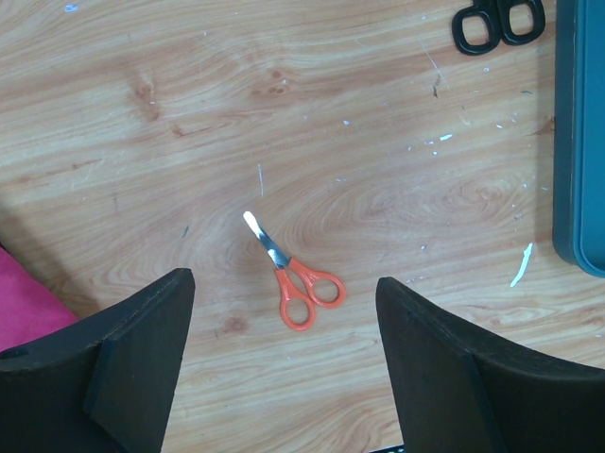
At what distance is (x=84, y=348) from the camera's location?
75mm

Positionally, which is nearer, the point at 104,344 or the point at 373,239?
the point at 104,344

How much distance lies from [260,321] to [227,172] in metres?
0.108

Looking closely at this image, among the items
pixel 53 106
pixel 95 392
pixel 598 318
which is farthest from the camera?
pixel 598 318

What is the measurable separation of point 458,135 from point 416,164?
35 mm

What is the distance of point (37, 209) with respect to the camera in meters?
0.277

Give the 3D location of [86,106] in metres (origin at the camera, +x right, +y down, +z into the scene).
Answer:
(-0.150, -0.084, 0.276)

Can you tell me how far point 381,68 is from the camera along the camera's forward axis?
0.285 m

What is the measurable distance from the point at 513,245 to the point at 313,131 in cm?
16.4

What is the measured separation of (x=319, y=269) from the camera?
289mm

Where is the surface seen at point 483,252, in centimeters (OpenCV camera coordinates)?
(12.8, 1.9, 29.4)

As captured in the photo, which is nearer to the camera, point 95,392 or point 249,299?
point 95,392

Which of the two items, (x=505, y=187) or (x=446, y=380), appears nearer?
(x=446, y=380)

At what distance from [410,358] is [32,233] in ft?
0.913

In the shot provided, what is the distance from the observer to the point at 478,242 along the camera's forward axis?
294mm

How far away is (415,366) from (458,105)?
0.233 m

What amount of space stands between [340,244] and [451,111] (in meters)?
0.120

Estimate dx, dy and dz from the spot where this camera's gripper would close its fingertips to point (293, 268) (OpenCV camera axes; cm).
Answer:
(0.1, 1.0, 13.8)

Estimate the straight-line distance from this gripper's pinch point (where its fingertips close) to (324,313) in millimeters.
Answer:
150

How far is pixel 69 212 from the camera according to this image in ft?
0.914

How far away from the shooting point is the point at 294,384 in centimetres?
29.2

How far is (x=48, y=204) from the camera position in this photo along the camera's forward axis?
277mm

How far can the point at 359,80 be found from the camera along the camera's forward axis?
0.284 m

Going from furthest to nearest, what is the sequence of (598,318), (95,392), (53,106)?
(598,318), (53,106), (95,392)

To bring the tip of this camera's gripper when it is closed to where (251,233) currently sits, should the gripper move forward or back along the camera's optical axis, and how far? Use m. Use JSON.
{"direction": "forward", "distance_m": 0.137}

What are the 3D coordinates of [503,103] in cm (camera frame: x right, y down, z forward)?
(14.0, -8.6, 29.0)

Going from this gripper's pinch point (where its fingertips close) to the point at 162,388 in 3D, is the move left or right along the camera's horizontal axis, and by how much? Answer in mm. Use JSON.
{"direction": "left", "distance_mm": 33}
